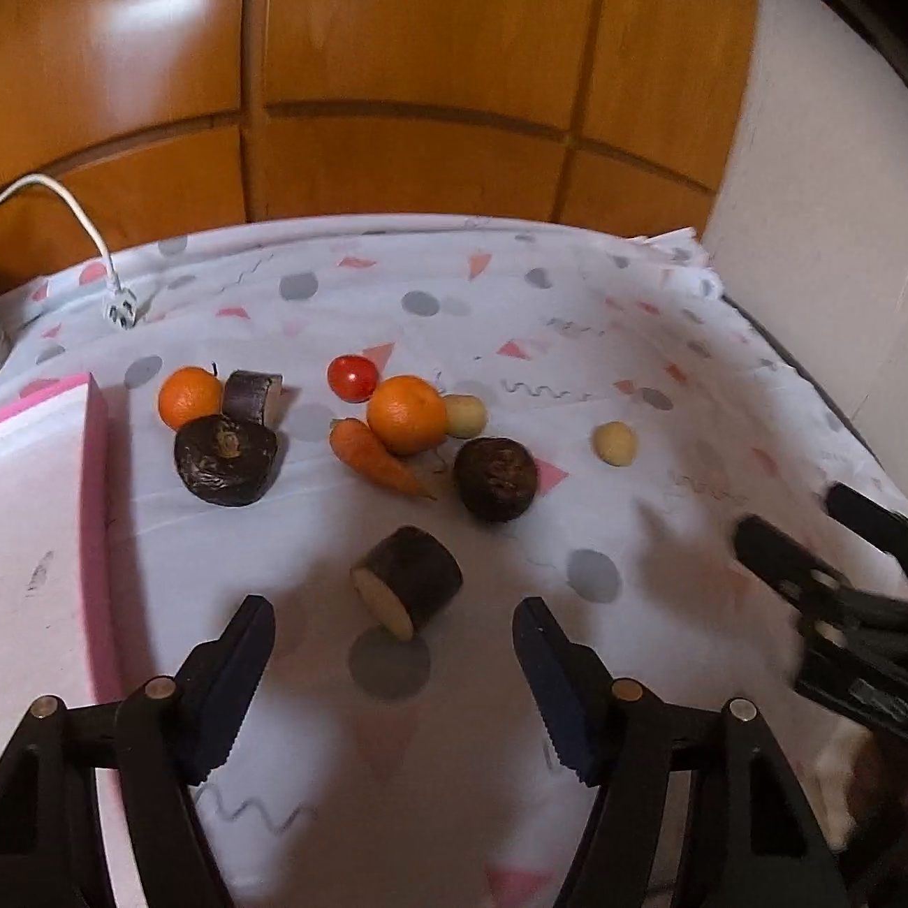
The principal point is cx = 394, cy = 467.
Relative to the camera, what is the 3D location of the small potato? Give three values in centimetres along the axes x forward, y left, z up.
(22.2, -3.7, 3.8)
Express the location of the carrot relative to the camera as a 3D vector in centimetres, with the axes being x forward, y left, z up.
(20.1, 0.8, 1.3)
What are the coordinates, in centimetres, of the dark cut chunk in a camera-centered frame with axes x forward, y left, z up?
(14.1, -0.5, -3.2)
